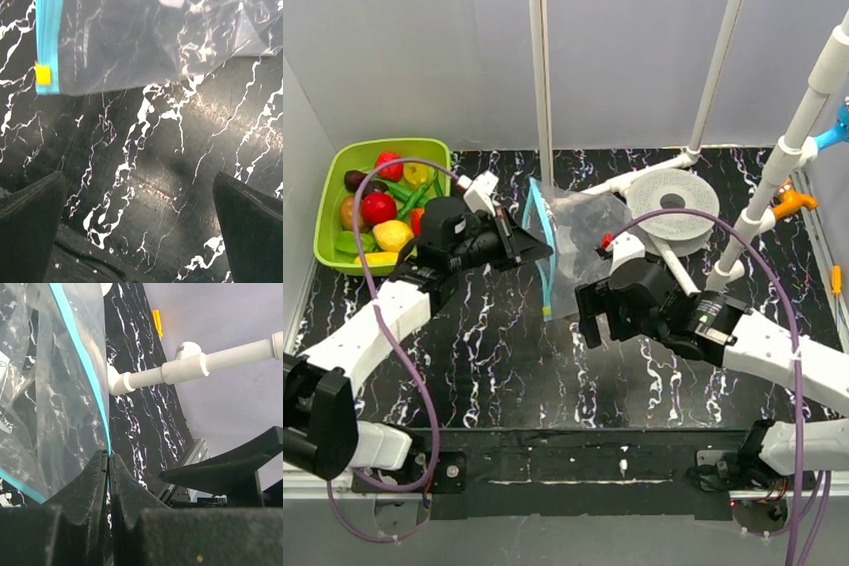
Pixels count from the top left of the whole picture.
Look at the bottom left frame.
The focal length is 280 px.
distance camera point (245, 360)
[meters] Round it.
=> Roughly 0.38 m from the viewpoint.
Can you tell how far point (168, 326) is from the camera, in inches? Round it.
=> About 29 in from the camera.
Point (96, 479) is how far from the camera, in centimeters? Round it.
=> Looks like 10 cm.
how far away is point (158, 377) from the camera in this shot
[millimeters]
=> Close to 439 mm.
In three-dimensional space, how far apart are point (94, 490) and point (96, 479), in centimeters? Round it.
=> Estimated: 1 cm.
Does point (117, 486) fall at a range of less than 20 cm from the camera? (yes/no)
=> yes
